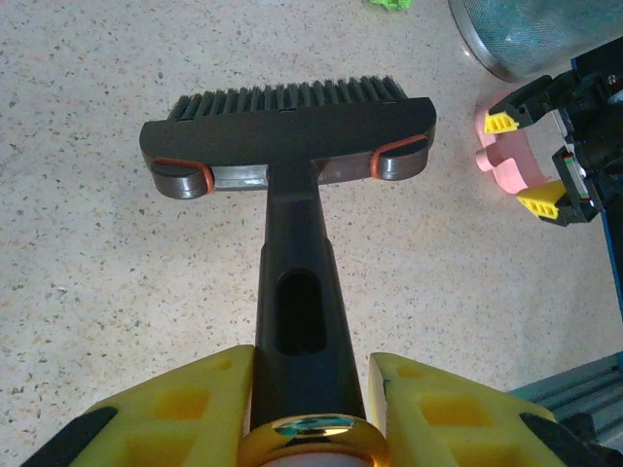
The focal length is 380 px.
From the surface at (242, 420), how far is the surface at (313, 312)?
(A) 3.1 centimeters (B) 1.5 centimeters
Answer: A
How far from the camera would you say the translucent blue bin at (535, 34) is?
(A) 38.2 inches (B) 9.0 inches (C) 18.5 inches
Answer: C
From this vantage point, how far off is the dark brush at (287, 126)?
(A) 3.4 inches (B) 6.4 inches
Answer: B
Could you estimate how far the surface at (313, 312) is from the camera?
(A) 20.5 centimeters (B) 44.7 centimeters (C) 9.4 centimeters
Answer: C
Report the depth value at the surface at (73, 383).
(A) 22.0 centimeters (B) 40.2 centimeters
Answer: A
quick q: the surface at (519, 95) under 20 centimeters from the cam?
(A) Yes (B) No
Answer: B
